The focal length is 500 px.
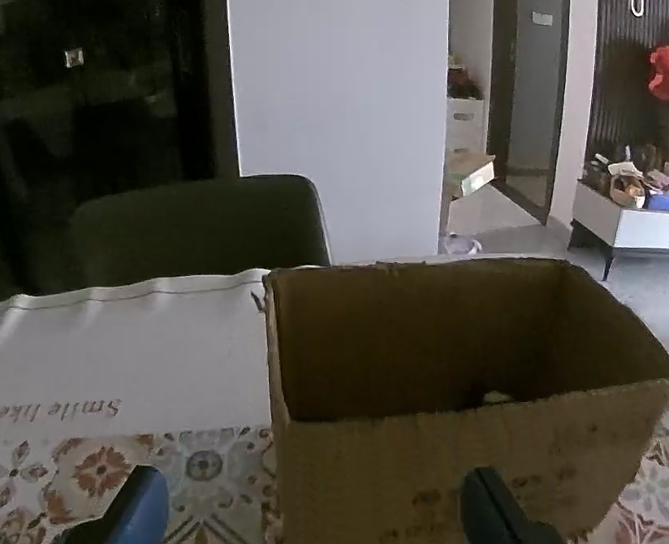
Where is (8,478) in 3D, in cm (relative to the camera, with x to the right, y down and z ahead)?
(-28.3, 16.9, 33.6)

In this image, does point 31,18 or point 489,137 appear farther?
point 489,137

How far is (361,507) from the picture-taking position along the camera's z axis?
0.769 ft

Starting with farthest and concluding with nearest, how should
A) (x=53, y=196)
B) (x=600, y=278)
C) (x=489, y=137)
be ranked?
(x=489, y=137) > (x=600, y=278) > (x=53, y=196)

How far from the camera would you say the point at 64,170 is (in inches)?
52.91

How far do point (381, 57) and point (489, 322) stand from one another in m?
1.103

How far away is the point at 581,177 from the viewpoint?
235.6cm

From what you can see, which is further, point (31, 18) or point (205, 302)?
point (31, 18)

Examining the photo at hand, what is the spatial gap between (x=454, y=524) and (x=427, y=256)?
134.6cm

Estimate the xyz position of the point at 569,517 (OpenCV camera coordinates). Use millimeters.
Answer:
(159, 156, 275)

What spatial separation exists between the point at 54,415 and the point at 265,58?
1.072m

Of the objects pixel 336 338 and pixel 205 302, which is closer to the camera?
pixel 336 338

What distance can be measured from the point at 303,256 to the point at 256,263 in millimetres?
65

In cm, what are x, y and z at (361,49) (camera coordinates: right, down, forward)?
(7.6, -60.1, 125.2)

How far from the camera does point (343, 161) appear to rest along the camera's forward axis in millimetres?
1389

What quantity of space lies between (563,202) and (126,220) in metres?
2.471

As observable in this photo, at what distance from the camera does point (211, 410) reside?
1.385 ft

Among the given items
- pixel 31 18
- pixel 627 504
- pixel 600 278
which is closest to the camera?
pixel 627 504

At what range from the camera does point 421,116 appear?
136.4cm

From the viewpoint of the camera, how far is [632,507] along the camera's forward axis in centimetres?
31.1

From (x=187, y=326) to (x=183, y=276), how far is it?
0.124 metres

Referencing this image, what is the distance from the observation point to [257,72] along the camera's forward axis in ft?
4.050

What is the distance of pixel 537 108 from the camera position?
122.19 inches
